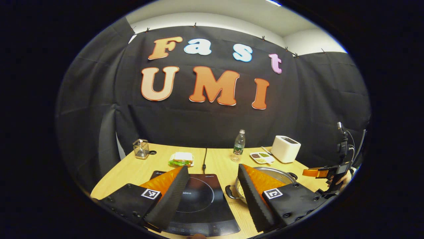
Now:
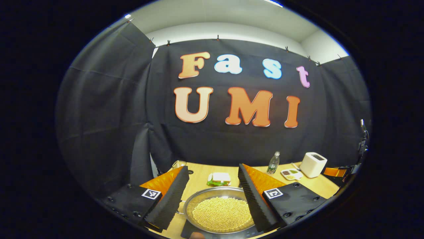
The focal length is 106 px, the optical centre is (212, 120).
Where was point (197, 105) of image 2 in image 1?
[163, 83]
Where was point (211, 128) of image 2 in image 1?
[175, 106]
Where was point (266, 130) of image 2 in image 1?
[232, 110]
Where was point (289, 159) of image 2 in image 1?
[258, 142]
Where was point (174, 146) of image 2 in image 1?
[140, 126]
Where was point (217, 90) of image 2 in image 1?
[183, 69]
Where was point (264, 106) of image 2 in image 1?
[230, 85]
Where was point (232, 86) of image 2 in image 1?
[198, 65]
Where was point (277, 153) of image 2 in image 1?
[242, 131]
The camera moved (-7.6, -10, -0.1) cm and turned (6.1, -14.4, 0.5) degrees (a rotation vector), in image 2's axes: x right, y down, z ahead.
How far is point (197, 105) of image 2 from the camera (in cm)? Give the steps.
In image 1: (163, 83)
Lens distortion: too large to triangulate
Depth by eye ≈ 79.5 cm
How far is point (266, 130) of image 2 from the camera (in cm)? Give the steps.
In image 1: (232, 110)
Lens distortion: too large to triangulate
Depth by eye ≈ 77.4 cm
